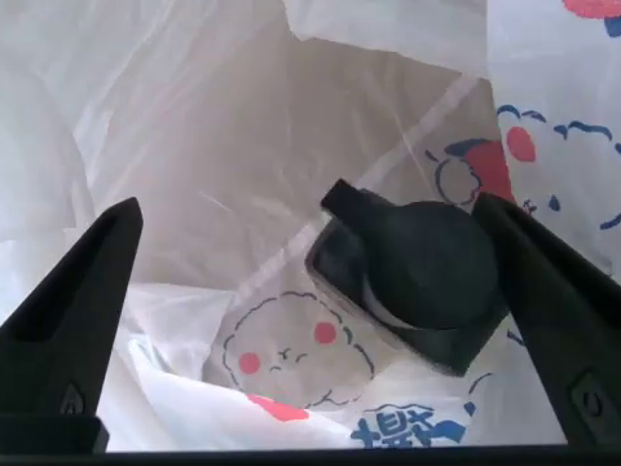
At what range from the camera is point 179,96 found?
0.712 feet

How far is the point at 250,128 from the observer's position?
0.226 m

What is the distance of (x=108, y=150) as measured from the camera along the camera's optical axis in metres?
0.214

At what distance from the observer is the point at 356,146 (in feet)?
0.747

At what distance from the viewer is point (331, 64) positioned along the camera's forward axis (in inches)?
8.67

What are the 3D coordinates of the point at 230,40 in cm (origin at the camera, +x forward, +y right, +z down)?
(21.5, -4.1, -9.9)

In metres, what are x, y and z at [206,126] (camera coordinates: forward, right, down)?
(0.223, -0.056, -0.057)

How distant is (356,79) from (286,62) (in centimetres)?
3.7

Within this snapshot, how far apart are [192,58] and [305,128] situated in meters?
0.069

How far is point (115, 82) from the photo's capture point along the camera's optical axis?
0.666ft

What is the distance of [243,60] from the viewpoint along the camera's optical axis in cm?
21.8

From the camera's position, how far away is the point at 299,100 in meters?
0.226
